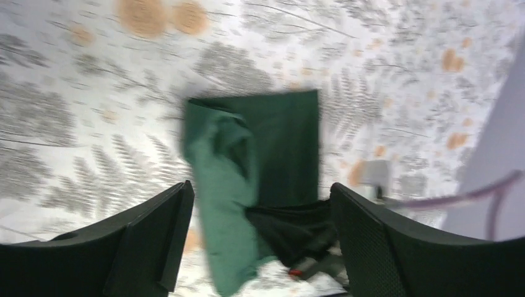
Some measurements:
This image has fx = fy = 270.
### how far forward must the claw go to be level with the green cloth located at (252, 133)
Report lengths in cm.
13.5

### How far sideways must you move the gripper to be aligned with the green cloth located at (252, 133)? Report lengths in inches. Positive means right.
-0.5

